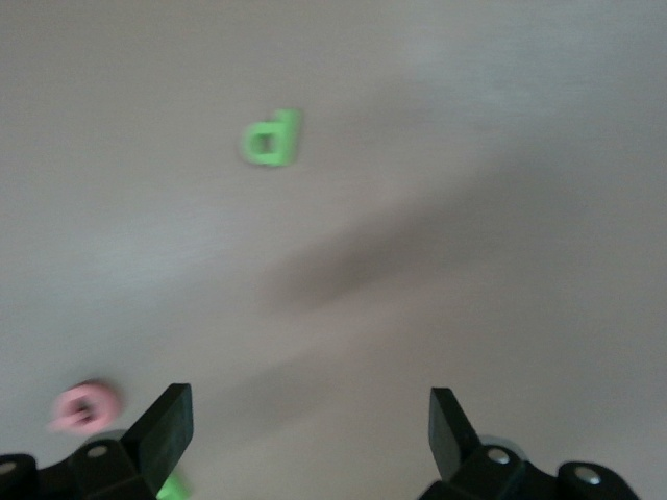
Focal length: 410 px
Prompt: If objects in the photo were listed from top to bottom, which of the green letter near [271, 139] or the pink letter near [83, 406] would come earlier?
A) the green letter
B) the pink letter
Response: A

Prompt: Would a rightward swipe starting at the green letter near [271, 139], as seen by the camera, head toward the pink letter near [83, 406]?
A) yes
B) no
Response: B

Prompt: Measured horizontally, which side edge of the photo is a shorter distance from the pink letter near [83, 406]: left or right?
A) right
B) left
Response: B

